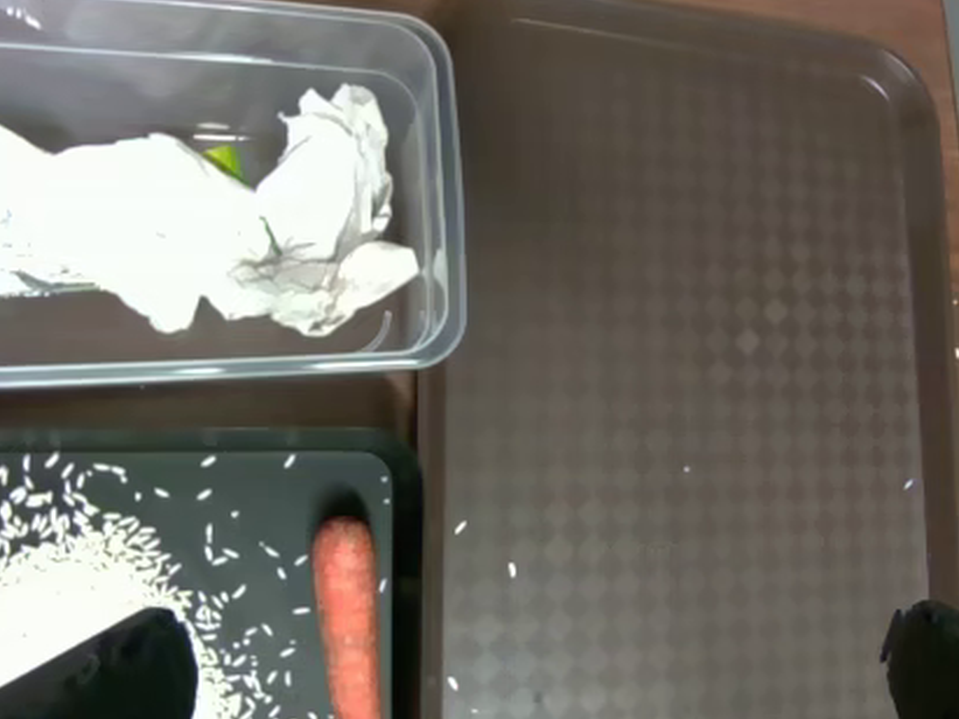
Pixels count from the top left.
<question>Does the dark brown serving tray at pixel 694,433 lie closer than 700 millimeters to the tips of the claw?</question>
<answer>yes</answer>
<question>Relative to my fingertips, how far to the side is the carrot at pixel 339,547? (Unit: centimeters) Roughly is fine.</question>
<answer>left by 8 centimeters</answer>
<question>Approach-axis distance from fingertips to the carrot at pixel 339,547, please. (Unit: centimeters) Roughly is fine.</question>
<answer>around 19 centimeters</answer>
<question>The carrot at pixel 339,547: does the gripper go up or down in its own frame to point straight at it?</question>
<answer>down</answer>
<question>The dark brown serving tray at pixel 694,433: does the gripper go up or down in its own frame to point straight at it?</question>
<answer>down</answer>
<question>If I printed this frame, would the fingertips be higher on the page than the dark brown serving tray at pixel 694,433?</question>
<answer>no</answer>
